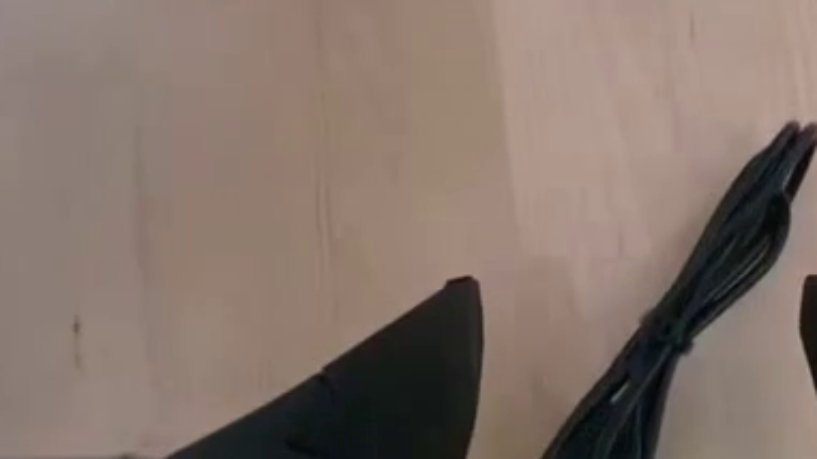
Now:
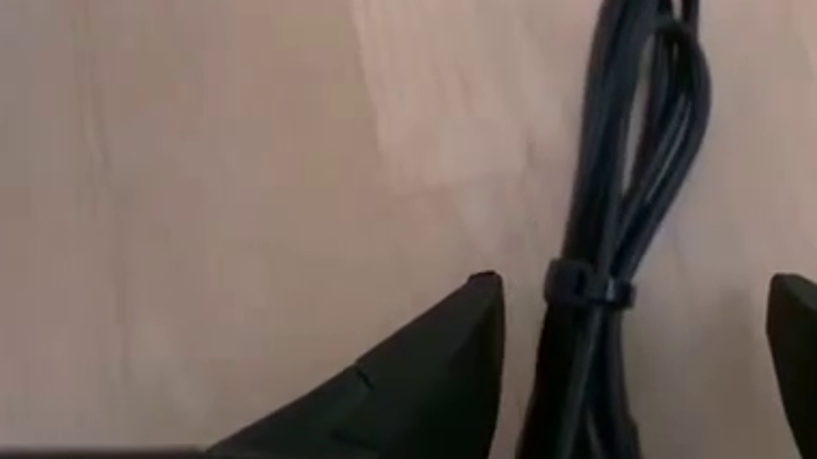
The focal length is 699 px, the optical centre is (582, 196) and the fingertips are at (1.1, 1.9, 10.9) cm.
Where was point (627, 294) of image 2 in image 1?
[687, 346]
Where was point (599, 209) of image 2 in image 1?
[692, 287]
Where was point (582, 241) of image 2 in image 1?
[675, 303]
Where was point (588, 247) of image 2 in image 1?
[678, 308]
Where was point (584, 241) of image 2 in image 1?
[677, 304]
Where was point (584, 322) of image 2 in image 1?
[657, 351]
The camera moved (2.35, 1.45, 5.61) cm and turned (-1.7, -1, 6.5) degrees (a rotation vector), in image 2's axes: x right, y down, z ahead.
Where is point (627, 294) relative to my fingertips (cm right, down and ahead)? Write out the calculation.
Same point in image 1: (687, 346)
Lens distortion: small
With the camera's turn undone = (687, 346) rotated by (1.7, 1, -6.5) degrees = (714, 311)
Shift in x = 714 - 627 = 87 px
Pixels from centre = 714 - 582 = 132 px
Depth = (focal length × move right - pixels from centre × move ahead) / shift = (699 × 2.35 - 132 × 5.61) / 87 = (1642.65 - 740.52) / 87 = 902.13 / 87 = 10.4 cm
Right of the camera = (x - centre x) × depth / focal length = (627 - 582) × 10.4 / 699 = 0.7 cm
Down from the camera = (y - centre y) × depth / focal length = (294 - 196) × 10.4 / 699 = 1.5 cm
Offset = (right, down, depth) - fingertips = (0.7, 1.5, 10.4) - (1.1, 1.9, 10.9) = (-0.4, -0.4, -0.5) cm
Between the fingers? yes
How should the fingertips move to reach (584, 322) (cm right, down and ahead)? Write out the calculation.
Same point in image 1: (657, 351)
Lens distortion: small
With the camera's turn undone = (657, 351) rotated by (1.7, 1, -6.5) degrees = (685, 320)
Shift in x = 685 - 584 = 101 px
Pixels from centre = 685 - 582 = 103 px
Depth = (focal length × move right - pixels from centre × move ahead) / shift = (699 × 2.35 - 103 × 5.61) / 101 = (1642.65 - 577.83) / 101 = 1064.82 / 101 = 10.5 cm
Right of the camera = (x - centre x) × depth / focal length = (584 - 582) × 10.5 / 699 = 0.0 cm
Down from the camera = (y - centre y) × depth / focal length = (322 - 196) × 10.5 / 699 = 1.9 cm
Offset = (right, down, depth) - fingertips = (0.0, 1.9, 10.5) - (1.1, 1.9, 10.9) = (-1.1, 0.0, -0.4) cm
Between the fingers? yes
